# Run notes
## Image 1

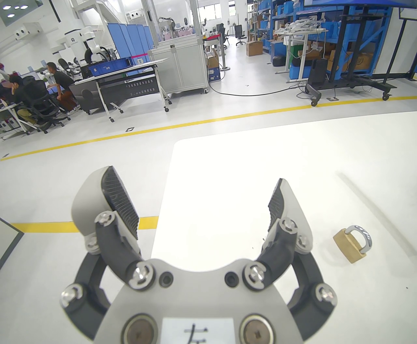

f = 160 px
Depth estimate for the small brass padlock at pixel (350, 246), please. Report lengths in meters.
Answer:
0.22
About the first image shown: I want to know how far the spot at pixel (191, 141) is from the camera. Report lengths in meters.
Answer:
0.52
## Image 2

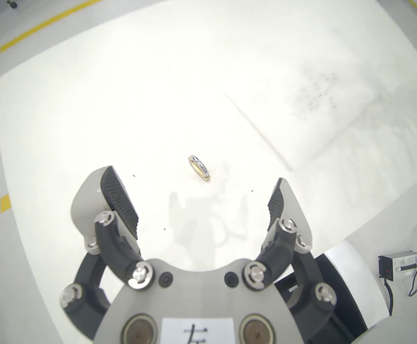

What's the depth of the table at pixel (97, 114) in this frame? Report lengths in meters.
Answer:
0.28
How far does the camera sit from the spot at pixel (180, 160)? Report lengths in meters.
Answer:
0.27
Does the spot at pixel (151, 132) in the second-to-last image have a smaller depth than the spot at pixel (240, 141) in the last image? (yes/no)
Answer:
no
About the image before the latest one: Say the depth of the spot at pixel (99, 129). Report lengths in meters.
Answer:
2.68
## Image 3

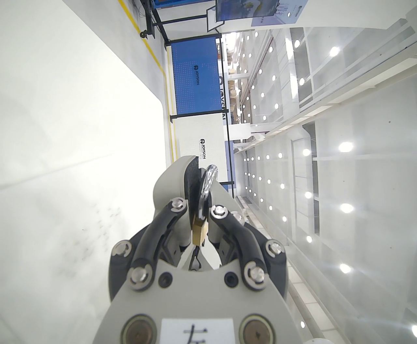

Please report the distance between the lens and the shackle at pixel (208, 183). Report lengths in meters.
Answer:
0.12
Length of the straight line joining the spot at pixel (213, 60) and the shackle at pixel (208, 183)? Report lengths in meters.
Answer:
3.43
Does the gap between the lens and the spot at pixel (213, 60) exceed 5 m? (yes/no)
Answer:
no
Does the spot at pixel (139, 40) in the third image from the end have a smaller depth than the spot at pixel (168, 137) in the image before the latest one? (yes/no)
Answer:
no
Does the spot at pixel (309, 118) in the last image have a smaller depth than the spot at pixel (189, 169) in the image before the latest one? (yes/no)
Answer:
no
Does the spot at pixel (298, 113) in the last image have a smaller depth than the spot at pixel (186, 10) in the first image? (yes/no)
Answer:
no
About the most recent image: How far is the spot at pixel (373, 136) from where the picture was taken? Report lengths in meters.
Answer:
3.22
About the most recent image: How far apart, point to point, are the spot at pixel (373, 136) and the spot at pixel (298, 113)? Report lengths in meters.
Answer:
2.02
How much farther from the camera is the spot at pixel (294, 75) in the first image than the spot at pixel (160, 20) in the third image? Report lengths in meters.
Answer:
0.37
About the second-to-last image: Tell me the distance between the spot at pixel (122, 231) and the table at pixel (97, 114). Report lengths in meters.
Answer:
0.28
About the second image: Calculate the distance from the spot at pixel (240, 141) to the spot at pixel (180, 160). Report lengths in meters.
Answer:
0.11
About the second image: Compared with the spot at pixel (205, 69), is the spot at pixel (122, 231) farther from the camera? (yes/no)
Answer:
no
